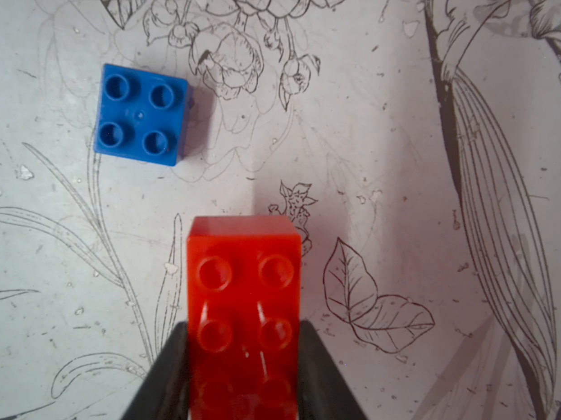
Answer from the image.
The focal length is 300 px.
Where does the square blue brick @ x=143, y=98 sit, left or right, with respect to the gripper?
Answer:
Left, as far as I can tell.
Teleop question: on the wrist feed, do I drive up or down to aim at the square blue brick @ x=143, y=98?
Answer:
It has to go up to point at the square blue brick @ x=143, y=98.
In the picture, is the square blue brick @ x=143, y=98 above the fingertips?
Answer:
Yes.
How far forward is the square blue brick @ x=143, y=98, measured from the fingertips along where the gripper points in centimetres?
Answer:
Around 5.0 cm to go.
